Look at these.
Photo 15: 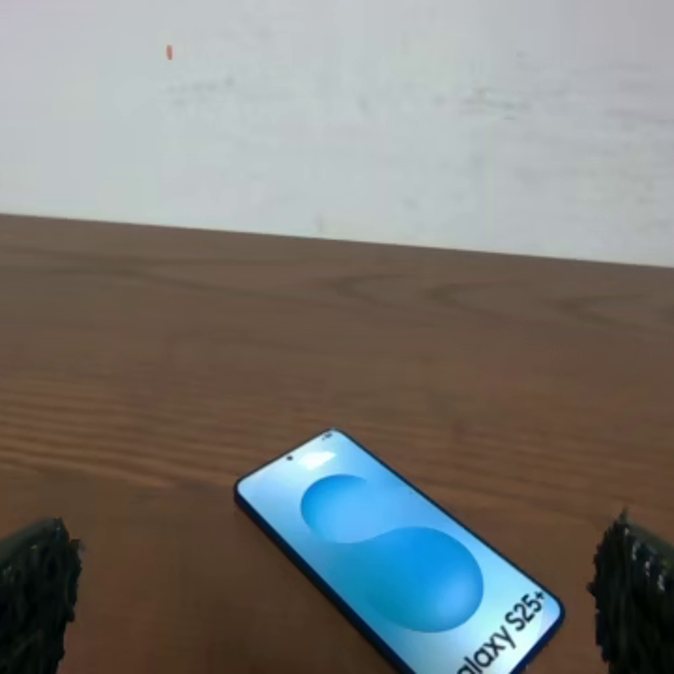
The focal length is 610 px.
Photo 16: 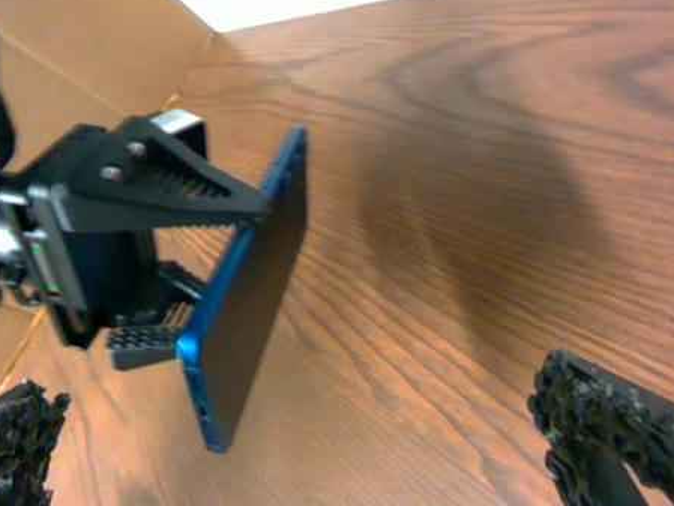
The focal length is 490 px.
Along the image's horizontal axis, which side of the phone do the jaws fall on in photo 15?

left

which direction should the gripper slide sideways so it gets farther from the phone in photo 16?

right

